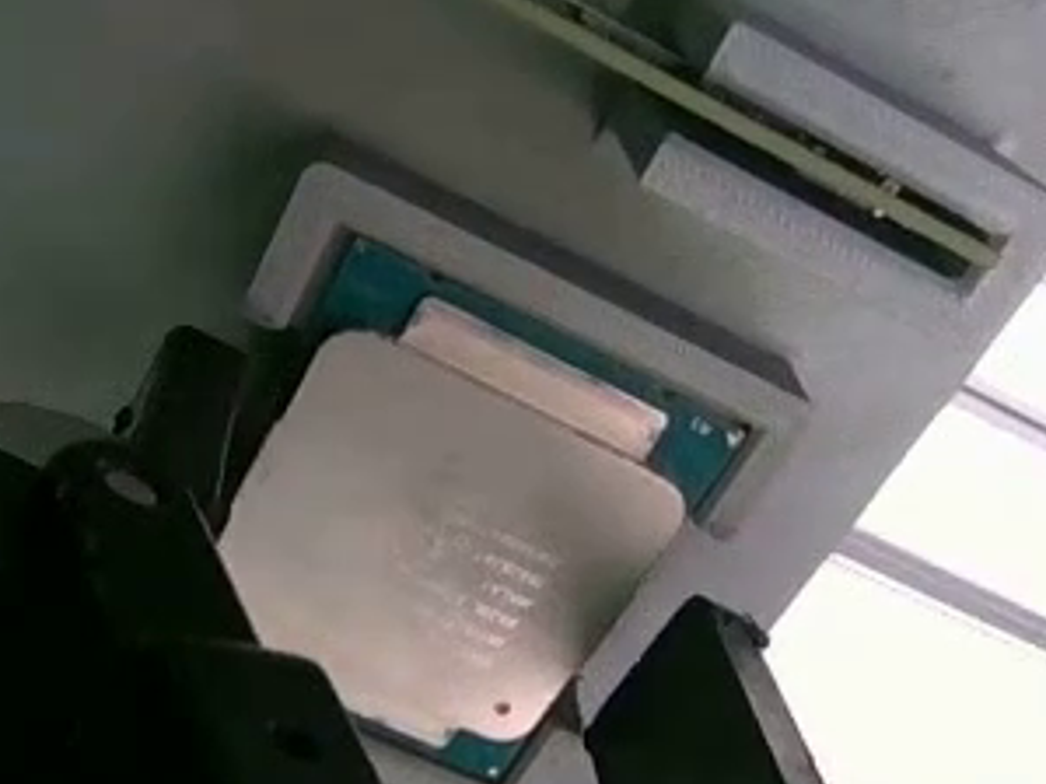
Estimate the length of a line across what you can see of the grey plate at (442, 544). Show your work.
Real span ≈ 4.2 cm
Edge pixels: (260, 453), (591, 642)
Apparent span = sqrt((591 - 260)^2 + (642 - 453)^2) = 381 px
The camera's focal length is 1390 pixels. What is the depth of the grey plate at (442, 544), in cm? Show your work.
Distance = focal length * real span / apparent span = 1390 * 4.2 / 381 = 15.3 cm
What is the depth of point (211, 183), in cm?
14.4
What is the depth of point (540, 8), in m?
0.109
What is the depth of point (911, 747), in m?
0.186
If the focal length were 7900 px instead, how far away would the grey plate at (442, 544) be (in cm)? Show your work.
Distance = focal length * real span / apparent span = 7900 * 4.2 / 381 = 87.1 cm
